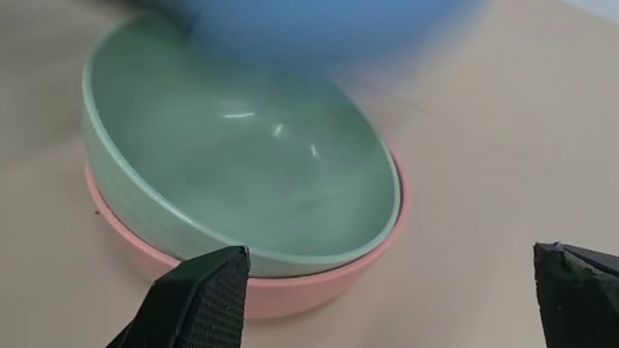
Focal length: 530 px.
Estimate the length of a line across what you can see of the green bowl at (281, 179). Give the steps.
True size ≈ 11.9 cm
Opposite edges: (84, 109), (396, 220)
Size in the image = √((396 − 84)² + (220 − 109)²) = 331 px
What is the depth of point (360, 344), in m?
0.230
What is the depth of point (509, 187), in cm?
34.2
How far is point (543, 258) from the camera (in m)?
0.096
